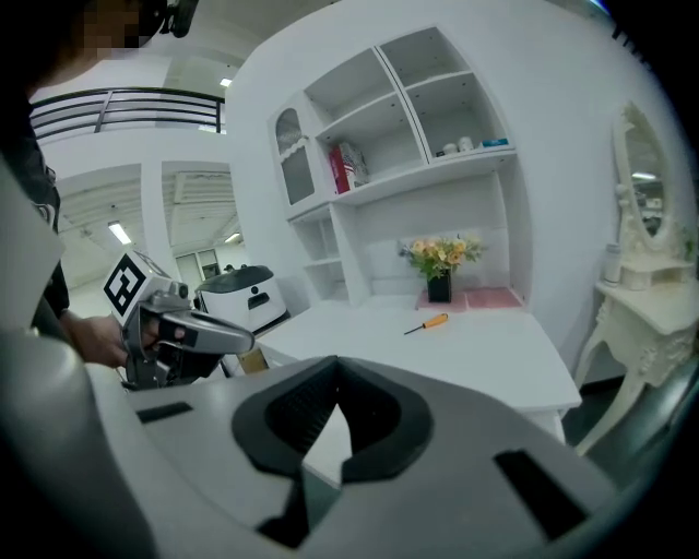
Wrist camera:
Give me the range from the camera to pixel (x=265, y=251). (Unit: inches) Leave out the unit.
58.0
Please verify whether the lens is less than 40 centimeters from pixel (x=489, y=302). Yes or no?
no
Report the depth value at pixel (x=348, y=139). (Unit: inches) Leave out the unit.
26.4
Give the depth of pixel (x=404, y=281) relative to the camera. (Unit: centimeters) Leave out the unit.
82.5
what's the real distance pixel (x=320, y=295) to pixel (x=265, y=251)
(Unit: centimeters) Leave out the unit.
83.5
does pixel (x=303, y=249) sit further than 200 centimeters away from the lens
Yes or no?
no
